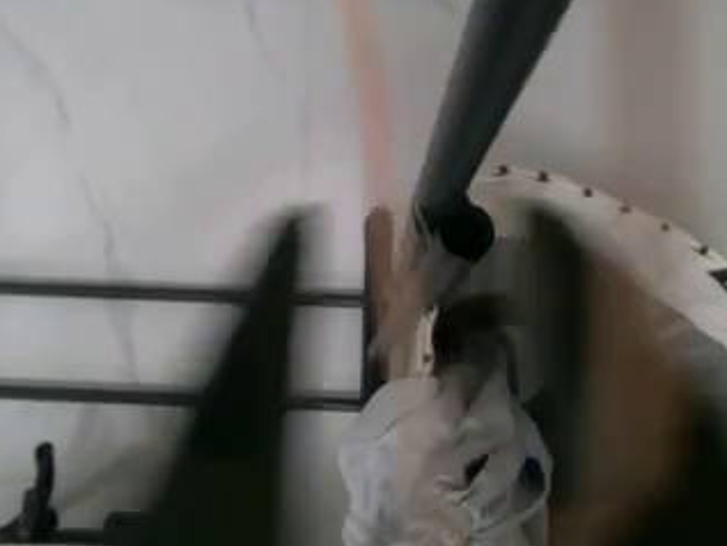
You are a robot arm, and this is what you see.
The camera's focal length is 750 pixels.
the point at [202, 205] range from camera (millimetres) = 1073
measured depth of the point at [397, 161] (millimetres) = 1093
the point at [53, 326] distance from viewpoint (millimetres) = 1036
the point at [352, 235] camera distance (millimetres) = 1073
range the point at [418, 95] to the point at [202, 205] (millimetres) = 363
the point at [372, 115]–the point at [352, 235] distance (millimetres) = 186
